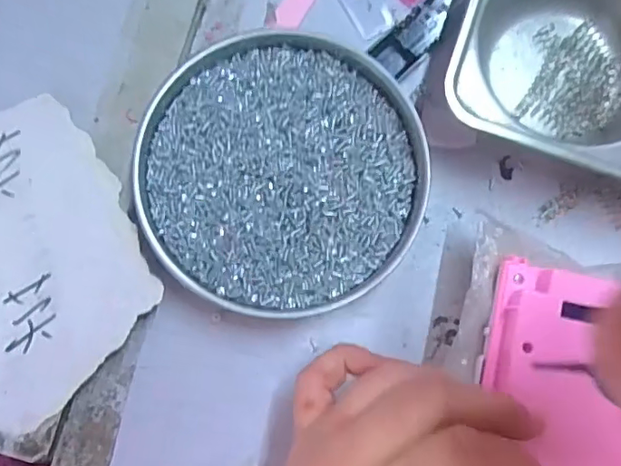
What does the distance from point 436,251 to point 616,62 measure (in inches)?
5.33

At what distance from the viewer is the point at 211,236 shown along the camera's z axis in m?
0.276

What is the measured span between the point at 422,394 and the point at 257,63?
17.8 cm

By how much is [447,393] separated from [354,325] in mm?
93

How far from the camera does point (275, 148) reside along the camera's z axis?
0.950ft

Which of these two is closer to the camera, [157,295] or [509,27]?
[157,295]

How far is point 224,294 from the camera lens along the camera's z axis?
10.76 inches

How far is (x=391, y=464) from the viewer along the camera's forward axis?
0.186 meters

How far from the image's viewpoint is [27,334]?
0.891 feet

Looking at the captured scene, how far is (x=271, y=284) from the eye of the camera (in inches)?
10.98

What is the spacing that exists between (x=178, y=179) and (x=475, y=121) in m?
0.143

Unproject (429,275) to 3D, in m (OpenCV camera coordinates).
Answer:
(0.060, 0.021, 0.293)

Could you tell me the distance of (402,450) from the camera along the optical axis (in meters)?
0.189

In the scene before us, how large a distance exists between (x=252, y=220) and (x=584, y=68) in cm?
19.1

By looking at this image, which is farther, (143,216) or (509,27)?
(509,27)

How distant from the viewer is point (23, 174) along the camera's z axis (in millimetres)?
284

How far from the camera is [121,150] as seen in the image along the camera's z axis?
0.287 metres

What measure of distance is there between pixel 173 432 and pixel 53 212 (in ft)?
0.397

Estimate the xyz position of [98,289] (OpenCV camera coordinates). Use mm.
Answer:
(-100, 27, 272)

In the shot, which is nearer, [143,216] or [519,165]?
[143,216]

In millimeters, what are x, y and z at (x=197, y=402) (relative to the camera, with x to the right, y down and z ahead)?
(-55, 83, 281)
